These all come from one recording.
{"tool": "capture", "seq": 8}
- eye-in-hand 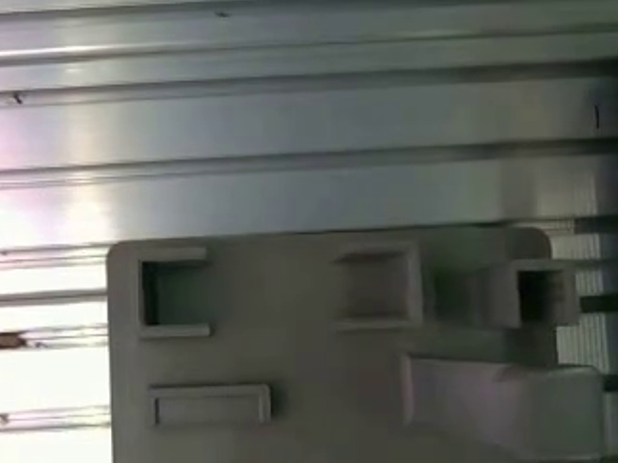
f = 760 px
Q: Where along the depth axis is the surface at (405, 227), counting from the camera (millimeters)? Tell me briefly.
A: Around 389 mm.
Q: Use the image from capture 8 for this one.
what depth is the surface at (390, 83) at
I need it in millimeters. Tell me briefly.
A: Somewhere near 397 mm.
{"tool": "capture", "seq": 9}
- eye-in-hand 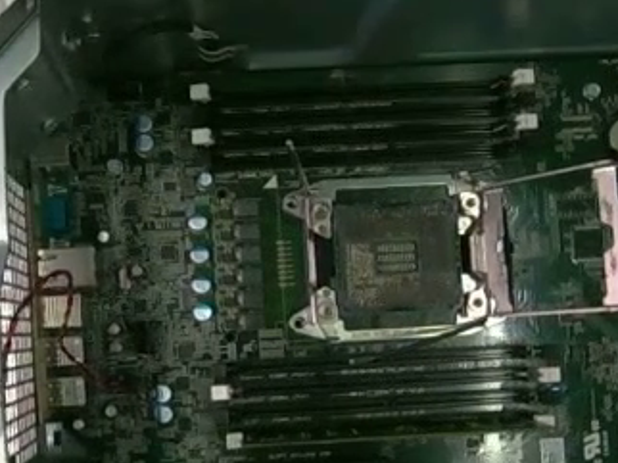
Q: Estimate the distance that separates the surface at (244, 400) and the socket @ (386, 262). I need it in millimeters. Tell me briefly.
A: Around 92 mm, point to point.
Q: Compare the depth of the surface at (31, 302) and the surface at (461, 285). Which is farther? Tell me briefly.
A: It's the surface at (461, 285).
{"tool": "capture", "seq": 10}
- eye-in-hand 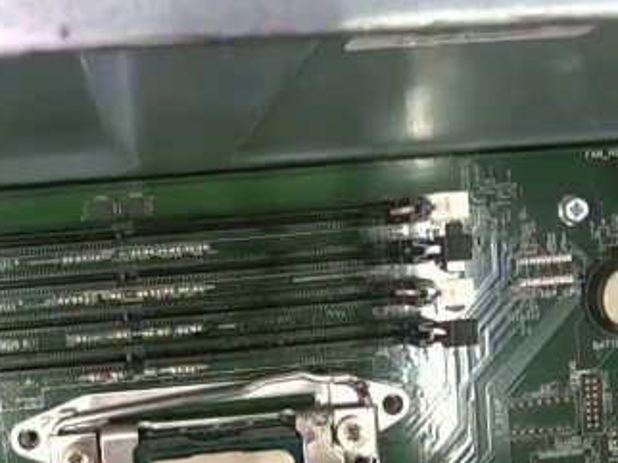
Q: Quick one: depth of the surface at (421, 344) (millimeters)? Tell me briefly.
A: Depth: 194 mm.
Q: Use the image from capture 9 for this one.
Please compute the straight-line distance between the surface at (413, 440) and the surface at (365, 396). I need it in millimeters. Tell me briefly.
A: Around 31 mm, point to point.
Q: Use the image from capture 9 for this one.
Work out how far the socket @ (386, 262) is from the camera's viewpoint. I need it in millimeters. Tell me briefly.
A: Roughly 363 mm from the viewpoint.
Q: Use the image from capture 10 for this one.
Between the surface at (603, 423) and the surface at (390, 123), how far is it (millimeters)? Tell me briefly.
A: Just about 116 mm.
